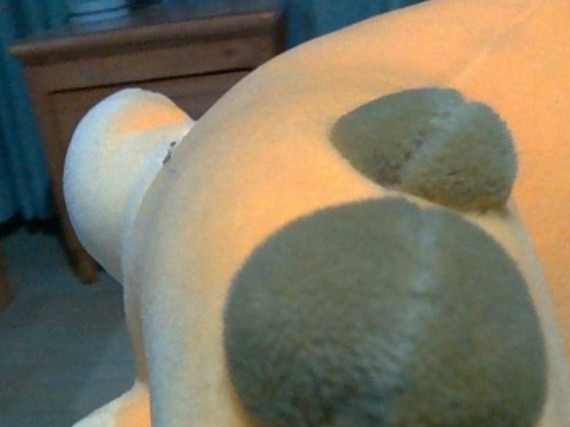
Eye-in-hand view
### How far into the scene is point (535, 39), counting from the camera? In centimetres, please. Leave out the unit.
13.0

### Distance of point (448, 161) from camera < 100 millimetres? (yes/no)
Yes.

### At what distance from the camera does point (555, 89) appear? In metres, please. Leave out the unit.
0.125

